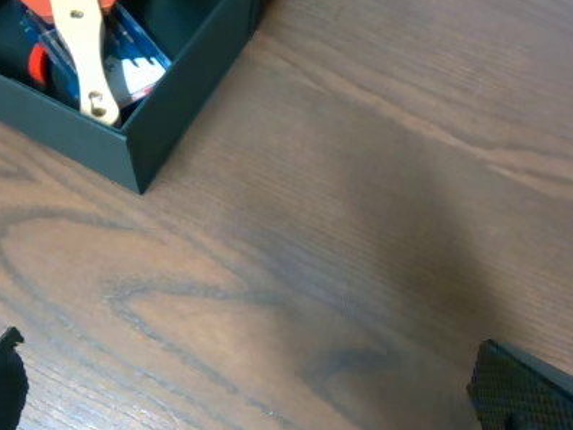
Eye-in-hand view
Depth to point <520, 283>, please. Report lengths in cm.
Answer: 35.8
Depth to point <302, 279>, please. Report lengths in cm.
Answer: 32.8
Depth to point <534, 126>, please. Report lengths in cm.
Answer: 42.0
Depth to point <352, 95>, please. Report lengths in cm.
Answer: 39.9
Depth to point <55, 186>, please. Report lengths in cm.
Answer: 32.0
Depth to point <286, 61>, please. Report lengths in cm.
Answer: 40.1
Distance from point <286, 61> to point <352, 95>, in cm?
Answer: 6.4
